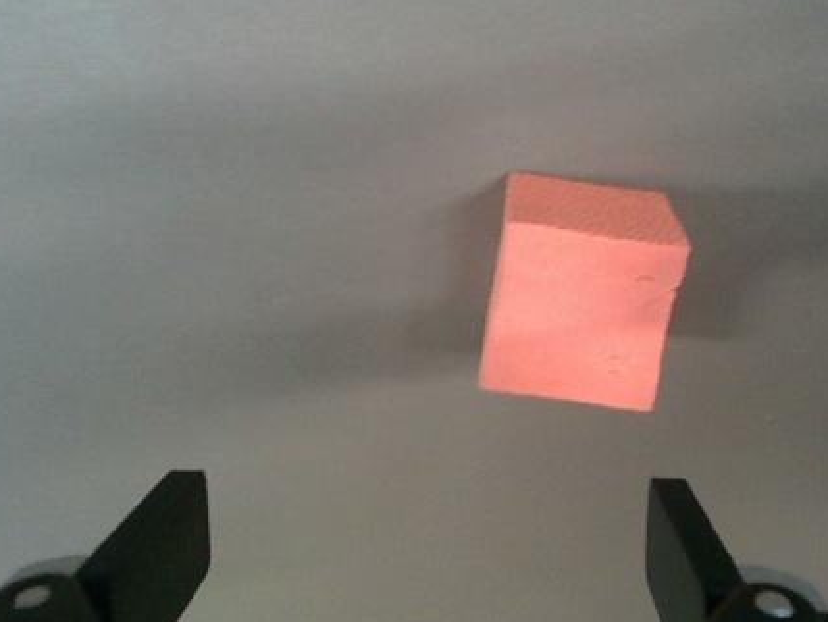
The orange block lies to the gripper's right.
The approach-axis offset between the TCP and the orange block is 0.076 m.
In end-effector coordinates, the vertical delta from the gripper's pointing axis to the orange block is 0.040 m up.
